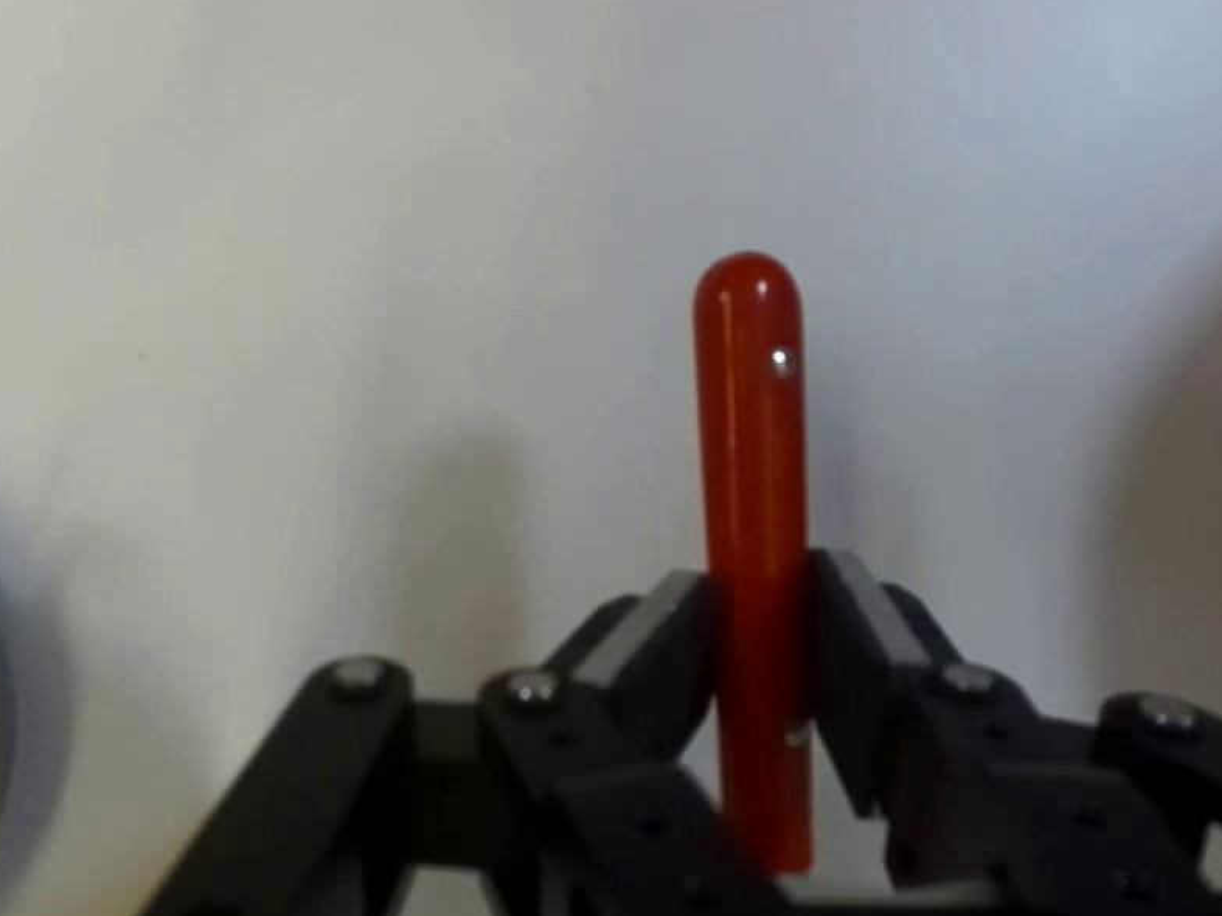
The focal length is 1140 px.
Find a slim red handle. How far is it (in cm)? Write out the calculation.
Position in the image: (746, 295)
Edge pixels: (710, 564), (806, 561)
Span in pixels = √((806 - 710)² + (564 - 561)²) = 96 px
Real span ≈ 1.4 cm
Depth = focal length × real span / span in pixels = 1140 × 1.4 / 96 = 16.6 cm
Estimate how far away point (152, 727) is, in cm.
19.6
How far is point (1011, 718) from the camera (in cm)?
12.3
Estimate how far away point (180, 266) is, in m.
0.20
